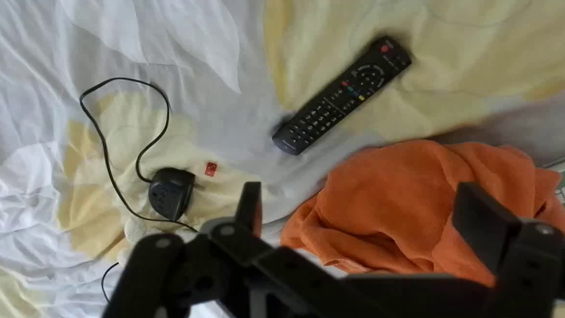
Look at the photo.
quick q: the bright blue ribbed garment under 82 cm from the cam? Can't see any bright blue ribbed garment.
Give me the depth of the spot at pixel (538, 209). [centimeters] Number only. 42.1
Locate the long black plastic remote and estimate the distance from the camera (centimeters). (341, 96), 45.9 cm
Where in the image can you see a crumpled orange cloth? (392, 189)
